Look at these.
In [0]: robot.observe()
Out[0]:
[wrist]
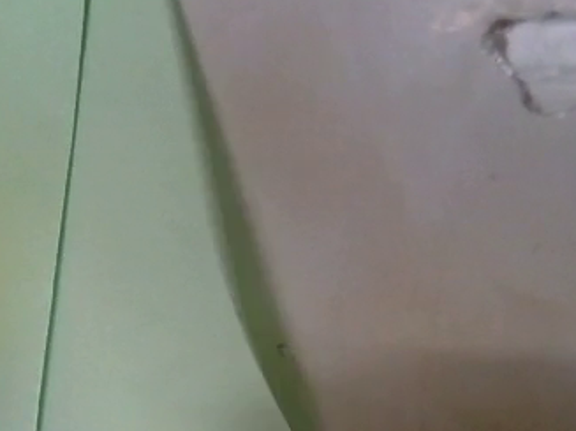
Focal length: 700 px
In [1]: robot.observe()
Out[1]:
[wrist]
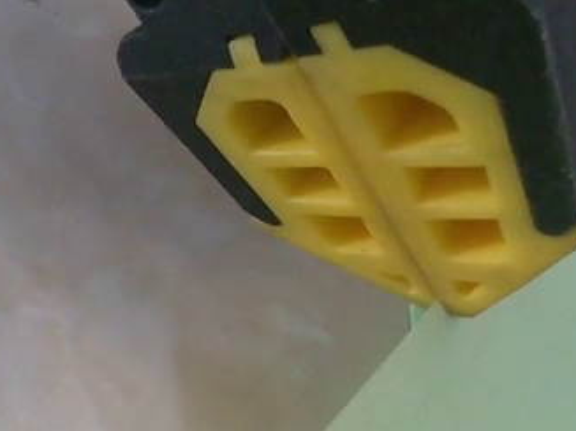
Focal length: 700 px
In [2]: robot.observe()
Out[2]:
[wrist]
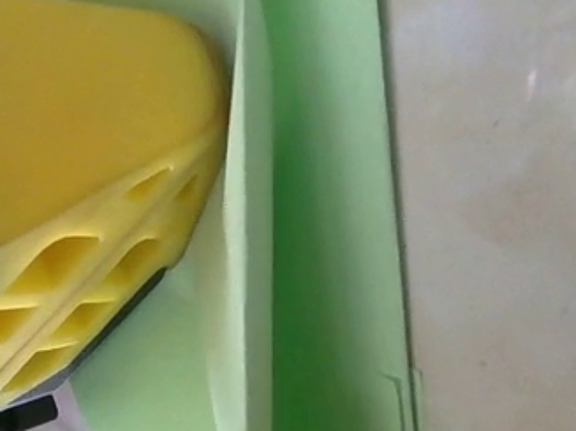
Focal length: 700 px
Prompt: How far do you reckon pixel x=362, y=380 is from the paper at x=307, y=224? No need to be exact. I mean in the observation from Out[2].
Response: 20 mm

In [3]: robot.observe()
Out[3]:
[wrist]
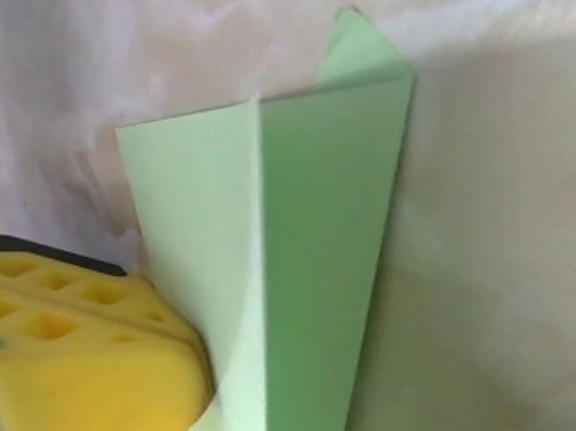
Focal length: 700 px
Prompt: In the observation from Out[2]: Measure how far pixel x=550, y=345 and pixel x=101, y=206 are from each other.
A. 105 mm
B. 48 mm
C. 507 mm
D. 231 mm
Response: B. 48 mm

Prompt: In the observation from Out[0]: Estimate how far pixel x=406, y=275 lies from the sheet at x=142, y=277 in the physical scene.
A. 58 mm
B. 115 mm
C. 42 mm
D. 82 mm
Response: C. 42 mm

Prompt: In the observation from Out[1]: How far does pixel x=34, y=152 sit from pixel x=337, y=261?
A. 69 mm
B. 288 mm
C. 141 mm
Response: A. 69 mm

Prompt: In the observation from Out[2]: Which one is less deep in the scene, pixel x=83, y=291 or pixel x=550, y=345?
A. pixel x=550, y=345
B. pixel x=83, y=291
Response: A. pixel x=550, y=345

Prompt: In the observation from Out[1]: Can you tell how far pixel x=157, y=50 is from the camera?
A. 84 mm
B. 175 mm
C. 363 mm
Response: A. 84 mm

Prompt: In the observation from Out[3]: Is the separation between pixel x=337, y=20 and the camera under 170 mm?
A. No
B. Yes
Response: B. Yes

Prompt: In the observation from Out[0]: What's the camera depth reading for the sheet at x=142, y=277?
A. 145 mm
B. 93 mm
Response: B. 93 mm

